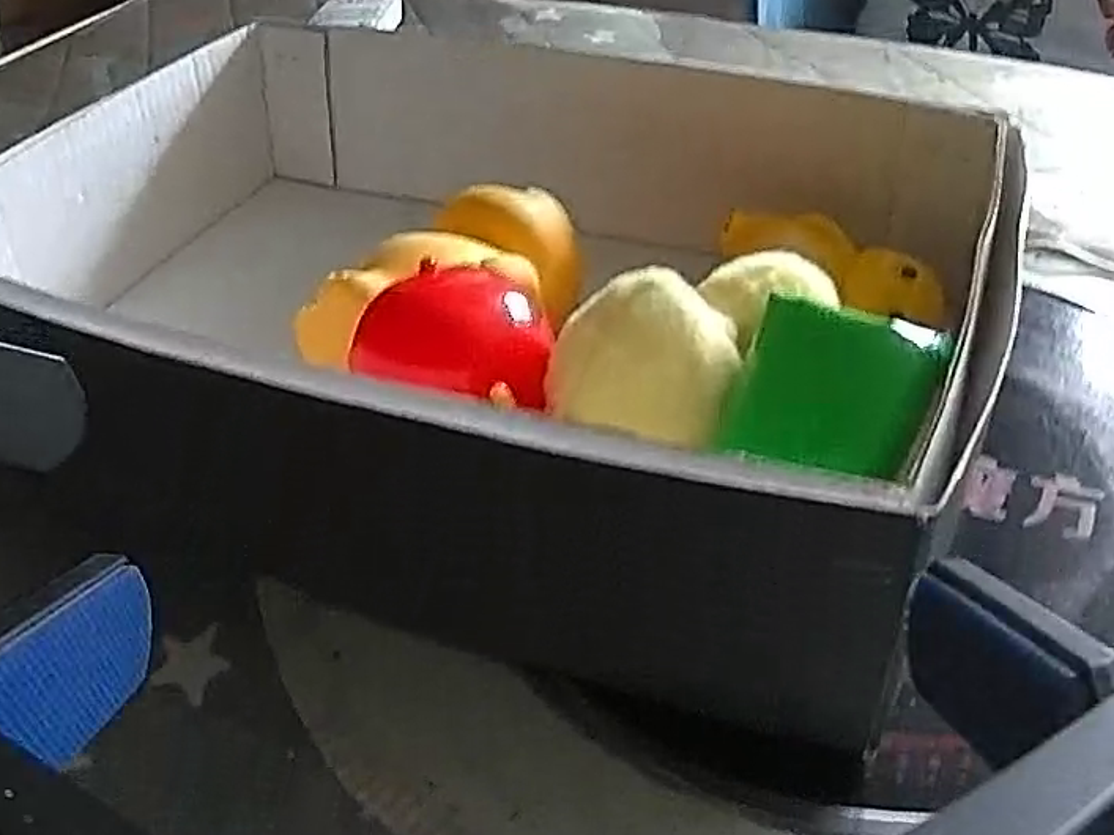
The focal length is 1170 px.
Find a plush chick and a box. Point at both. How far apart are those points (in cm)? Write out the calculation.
Plush chick: at (646, 356), depth ≈ 24.9 cm
Box: at (155, 241), depth ≈ 40.4 cm
Gap across the image ≈ 16.1 cm
Depth gap = 40.4 - 24.9 = 15.5 cm
Total distance = sqrt(gap across the image^2 + depth gap^2) = sqrt(16.1^2 + 15.5^2) = 22.3 cm
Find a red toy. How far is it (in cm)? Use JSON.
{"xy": [445, 326], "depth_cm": 26.8}
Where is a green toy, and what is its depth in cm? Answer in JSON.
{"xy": [839, 391], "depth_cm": 23.6}
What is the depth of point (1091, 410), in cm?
32.0
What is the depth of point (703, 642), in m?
0.22
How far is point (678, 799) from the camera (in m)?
0.22
